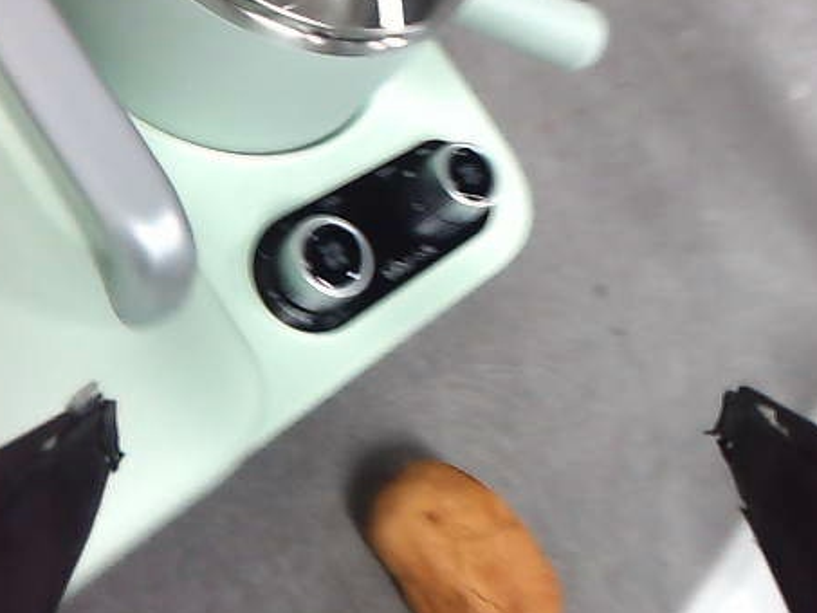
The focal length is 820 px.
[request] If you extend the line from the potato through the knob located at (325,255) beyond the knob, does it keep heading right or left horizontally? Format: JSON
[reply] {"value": "left"}
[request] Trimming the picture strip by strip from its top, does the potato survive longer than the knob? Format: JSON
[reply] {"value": "yes"}
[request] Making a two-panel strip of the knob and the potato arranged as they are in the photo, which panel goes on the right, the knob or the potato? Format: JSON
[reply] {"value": "the potato"}
